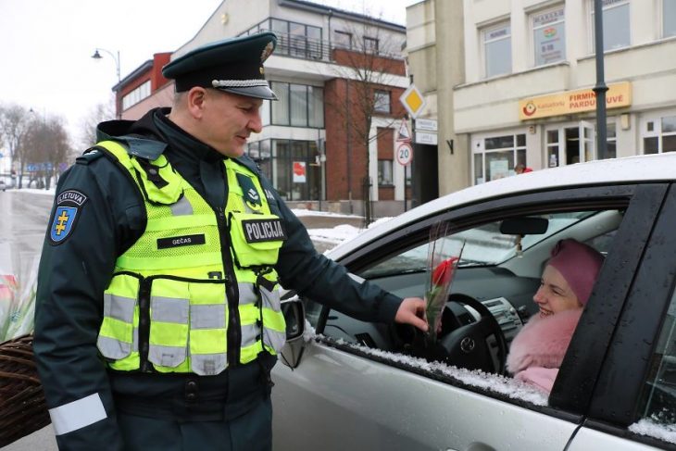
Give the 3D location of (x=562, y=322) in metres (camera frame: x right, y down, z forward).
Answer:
(0.70, 0.31, 1.80)

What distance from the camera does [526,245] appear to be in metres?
3.19

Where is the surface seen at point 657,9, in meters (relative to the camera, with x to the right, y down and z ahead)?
(7.93, -5.36, 14.25)

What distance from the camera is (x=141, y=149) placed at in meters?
1.51

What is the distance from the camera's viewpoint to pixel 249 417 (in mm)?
1584

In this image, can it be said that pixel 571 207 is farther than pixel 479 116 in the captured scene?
No

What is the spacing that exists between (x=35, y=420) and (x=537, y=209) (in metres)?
1.57

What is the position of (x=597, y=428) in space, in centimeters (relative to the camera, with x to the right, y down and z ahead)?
(54, 42, 119)

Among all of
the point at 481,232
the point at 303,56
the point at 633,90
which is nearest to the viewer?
the point at 481,232

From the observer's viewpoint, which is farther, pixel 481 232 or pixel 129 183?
pixel 481 232

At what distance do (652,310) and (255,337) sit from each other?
3.12 feet

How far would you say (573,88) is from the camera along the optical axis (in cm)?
1609

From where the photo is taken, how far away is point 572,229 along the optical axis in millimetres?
2701

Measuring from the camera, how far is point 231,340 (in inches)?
58.2

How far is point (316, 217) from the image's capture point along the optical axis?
1038 inches

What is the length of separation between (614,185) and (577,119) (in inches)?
640

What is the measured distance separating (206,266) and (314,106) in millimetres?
30189

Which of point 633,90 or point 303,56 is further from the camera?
point 303,56

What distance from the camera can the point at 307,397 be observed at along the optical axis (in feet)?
6.26

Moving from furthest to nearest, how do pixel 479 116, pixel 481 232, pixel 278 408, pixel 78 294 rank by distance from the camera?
pixel 479 116, pixel 481 232, pixel 278 408, pixel 78 294

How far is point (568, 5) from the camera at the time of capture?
52.1 feet

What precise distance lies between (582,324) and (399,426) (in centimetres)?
56

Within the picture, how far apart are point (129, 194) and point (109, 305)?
11.0 inches
